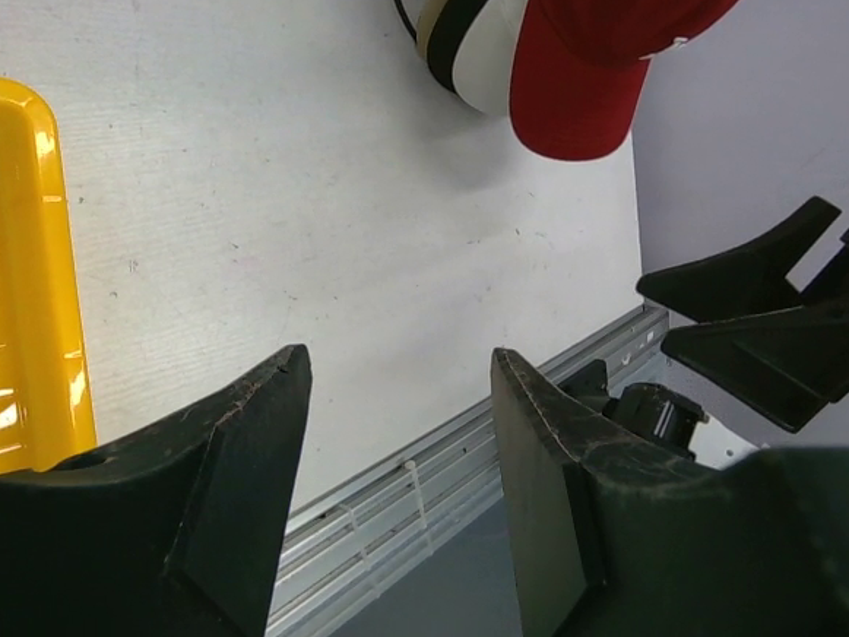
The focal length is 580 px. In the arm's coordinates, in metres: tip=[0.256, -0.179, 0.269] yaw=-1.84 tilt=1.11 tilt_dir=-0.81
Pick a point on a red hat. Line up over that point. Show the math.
Red hat: pixel (621, 19)
Where the gripper would land: (97, 321)
Error right in the picture ≈ 0.226 m
Error up in the picture ≈ 0.182 m
Picture right, in the arm's axes = (cos(yaw), sin(yaw)) = (cos(-1.84), sin(-1.84)) = (-0.266, -0.964)
Picture up, in the arm's axes = (-sin(yaw), cos(yaw)) = (0.964, -0.266)
Move = error right × picture right + error up × picture up = 0.226 × (-0.266, -0.964) + 0.182 × (0.964, -0.266) = (0.115, -0.266) m
New position = tip + move = (0.256, -0.179) + (0.115, -0.266) = (0.371, -0.445) m
Distance to move = √(0.115² + (-0.266)²) = 0.290 m
Lined up to begin with (within 0.02 m)? 0.290 ≥ 0.02, so no
